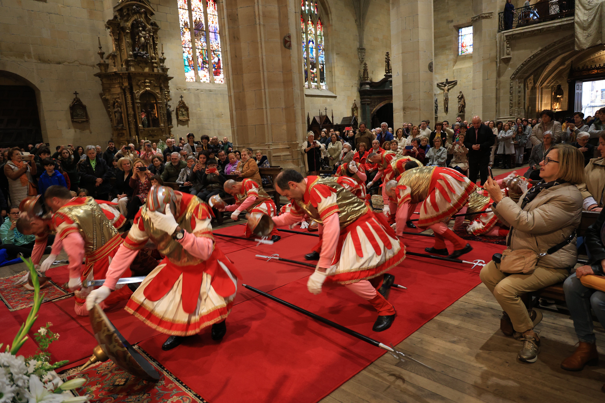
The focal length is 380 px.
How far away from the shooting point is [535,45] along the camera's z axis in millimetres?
17359

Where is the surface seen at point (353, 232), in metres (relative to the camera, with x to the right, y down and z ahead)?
(0.45, 0.27, 3.35)

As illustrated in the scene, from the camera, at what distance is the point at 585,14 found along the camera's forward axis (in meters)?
15.3

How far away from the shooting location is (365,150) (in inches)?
385

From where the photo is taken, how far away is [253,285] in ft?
15.0

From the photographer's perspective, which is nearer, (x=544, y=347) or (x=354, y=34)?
(x=544, y=347)

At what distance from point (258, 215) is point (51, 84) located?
13595 millimetres

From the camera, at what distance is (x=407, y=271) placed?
4.61m

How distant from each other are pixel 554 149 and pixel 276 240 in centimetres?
452

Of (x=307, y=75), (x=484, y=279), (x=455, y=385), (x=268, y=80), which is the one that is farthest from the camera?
(x=307, y=75)

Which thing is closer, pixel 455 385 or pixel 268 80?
pixel 455 385

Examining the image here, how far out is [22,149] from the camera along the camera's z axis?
1320 centimetres

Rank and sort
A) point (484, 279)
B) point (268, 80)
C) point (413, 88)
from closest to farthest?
point (484, 279), point (268, 80), point (413, 88)

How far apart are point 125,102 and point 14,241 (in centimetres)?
910

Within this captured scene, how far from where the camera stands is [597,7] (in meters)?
14.8

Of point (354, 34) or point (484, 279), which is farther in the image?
point (354, 34)

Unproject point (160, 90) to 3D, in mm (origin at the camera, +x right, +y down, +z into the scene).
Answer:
(-5550, -4346, 14906)

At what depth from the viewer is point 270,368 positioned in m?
2.85

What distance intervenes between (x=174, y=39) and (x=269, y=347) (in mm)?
15991

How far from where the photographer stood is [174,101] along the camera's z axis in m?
16.1

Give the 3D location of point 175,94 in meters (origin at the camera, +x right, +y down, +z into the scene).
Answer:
(-5.35, -4.54, 16.16)

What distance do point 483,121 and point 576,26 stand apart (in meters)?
4.98

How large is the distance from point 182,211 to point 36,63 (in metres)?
13.7
